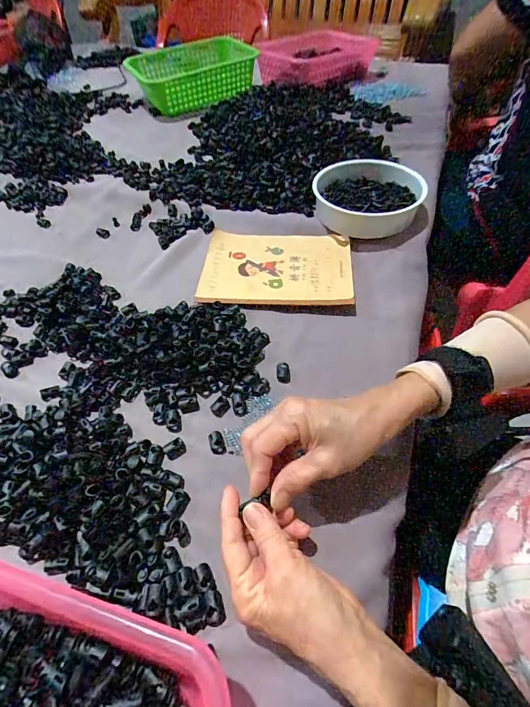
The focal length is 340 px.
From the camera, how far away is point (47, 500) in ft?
0.98

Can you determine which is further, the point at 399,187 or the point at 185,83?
the point at 185,83

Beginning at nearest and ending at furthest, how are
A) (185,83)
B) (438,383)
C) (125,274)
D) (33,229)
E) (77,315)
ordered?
(438,383)
(77,315)
(125,274)
(33,229)
(185,83)

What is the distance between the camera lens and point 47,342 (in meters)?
0.43

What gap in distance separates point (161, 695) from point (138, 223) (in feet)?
1.93

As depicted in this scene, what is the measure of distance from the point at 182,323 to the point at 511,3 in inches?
30.48

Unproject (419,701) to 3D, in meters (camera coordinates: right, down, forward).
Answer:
(0.086, 0.193, 0.191)

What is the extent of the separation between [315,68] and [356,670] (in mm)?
1109

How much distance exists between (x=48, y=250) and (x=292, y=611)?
1.975ft

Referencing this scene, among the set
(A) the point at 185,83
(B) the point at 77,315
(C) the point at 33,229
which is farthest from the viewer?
(A) the point at 185,83

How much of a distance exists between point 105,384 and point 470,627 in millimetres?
387

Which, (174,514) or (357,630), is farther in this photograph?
(174,514)

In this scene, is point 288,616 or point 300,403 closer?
point 288,616

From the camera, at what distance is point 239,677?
0.792 feet

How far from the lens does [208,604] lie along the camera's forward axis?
26.2 centimetres

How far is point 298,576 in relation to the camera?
0.22m

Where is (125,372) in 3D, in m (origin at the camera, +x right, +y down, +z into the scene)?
(-0.158, 0.021, 0.392)

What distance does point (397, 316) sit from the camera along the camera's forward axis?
1.480 ft

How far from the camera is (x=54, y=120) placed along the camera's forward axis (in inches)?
30.98

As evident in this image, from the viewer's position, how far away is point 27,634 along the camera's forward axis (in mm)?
247

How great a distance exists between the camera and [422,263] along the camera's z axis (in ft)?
1.58

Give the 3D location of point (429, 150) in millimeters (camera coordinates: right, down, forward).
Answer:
(346, -425, 724)

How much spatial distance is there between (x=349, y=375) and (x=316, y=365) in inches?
1.65
